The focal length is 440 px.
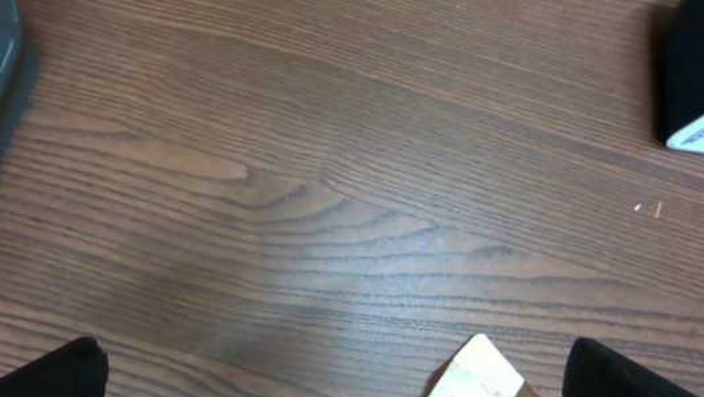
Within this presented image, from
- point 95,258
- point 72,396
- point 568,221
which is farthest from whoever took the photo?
point 568,221

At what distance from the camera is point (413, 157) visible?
0.306 meters

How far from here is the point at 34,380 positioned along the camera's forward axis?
0.224 ft

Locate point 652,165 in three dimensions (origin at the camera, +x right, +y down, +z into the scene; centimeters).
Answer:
(22.3, -2.5, 33.4)

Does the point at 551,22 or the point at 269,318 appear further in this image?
the point at 551,22

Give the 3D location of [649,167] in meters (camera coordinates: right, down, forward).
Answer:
(0.221, -0.023, 0.333)

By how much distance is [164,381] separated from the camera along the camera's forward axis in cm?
25.1

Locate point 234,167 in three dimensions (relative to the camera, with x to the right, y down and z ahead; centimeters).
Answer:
(-7.8, -2.0, 28.6)

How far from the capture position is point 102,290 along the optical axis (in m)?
0.257

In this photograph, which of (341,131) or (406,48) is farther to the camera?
(406,48)

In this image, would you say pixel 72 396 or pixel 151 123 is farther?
pixel 151 123

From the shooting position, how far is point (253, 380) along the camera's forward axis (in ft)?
0.849

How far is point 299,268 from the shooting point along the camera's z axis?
0.912 feet

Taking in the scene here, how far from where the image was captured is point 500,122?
0.323 meters

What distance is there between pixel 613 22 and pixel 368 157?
23.4 cm

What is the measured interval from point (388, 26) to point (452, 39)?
4.9 cm

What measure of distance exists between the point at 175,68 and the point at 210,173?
7.9 centimetres

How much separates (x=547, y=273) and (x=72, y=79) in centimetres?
34.8

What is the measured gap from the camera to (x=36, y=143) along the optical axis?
270 mm

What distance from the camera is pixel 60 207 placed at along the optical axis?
263 millimetres

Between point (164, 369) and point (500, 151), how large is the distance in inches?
10.46

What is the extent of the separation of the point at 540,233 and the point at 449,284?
2.99 inches

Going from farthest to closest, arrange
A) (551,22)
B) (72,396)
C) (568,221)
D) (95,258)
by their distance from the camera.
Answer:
(551,22), (568,221), (95,258), (72,396)
